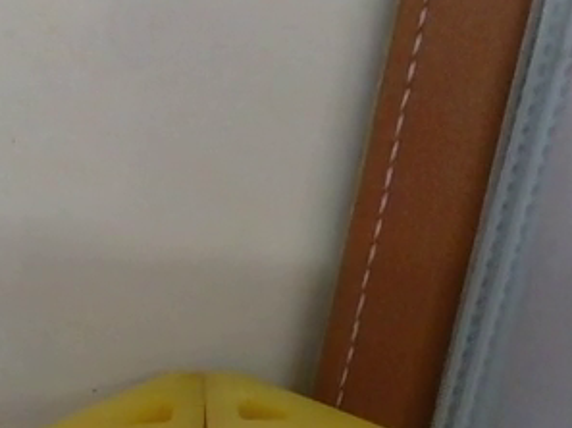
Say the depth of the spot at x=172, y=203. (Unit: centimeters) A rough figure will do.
9 centimeters.
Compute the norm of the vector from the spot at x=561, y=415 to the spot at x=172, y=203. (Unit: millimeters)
50 millimeters.
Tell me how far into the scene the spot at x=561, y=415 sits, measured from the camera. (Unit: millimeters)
92 millimeters.
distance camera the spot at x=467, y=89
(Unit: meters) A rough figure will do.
0.08 meters.
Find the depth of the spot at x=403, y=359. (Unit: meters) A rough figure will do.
0.09 meters.
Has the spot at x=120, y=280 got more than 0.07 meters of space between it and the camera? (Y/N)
Y.
